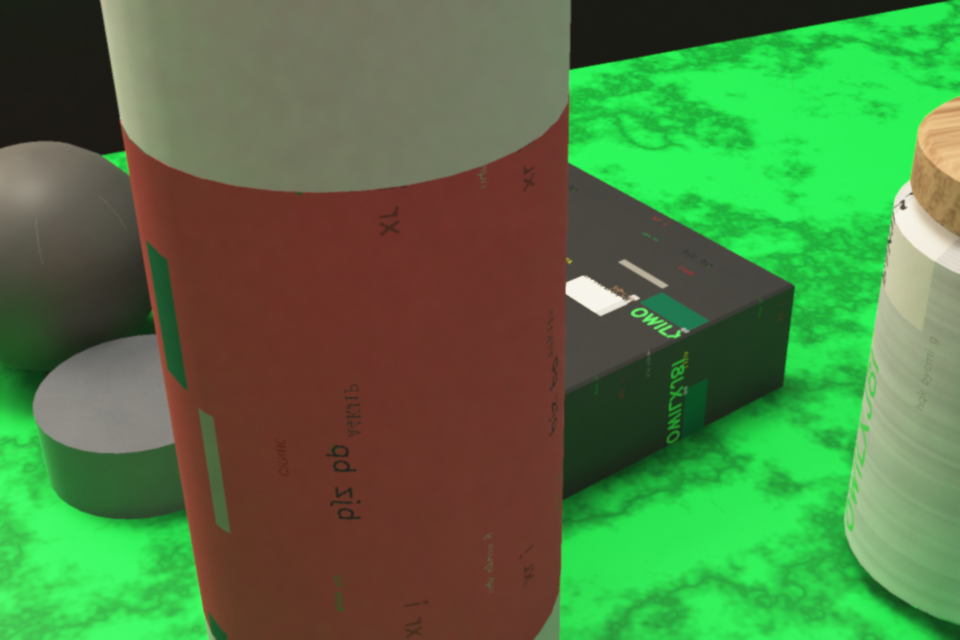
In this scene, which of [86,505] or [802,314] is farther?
[802,314]

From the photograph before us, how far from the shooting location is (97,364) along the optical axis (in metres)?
0.401

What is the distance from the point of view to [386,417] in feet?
0.768

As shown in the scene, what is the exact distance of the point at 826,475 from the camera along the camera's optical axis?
1.276 ft

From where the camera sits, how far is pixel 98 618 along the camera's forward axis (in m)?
0.348

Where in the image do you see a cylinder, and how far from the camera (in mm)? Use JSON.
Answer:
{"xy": [110, 431], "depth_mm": 374}

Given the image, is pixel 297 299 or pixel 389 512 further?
pixel 389 512

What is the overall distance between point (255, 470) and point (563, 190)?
71 millimetres

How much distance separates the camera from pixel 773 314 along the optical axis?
404 mm

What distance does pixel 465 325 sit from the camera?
23.1cm

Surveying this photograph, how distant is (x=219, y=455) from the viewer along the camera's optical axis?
0.248m

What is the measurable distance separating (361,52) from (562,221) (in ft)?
0.194

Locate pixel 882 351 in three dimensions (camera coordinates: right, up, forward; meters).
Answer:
(0.092, -0.007, 0.323)

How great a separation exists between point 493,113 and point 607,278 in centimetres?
19.7

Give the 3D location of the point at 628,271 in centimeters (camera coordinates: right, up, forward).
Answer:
(4.3, 1.4, 41.1)

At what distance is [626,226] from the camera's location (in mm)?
433

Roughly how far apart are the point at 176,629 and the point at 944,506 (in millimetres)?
182

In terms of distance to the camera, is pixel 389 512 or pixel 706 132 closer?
pixel 389 512
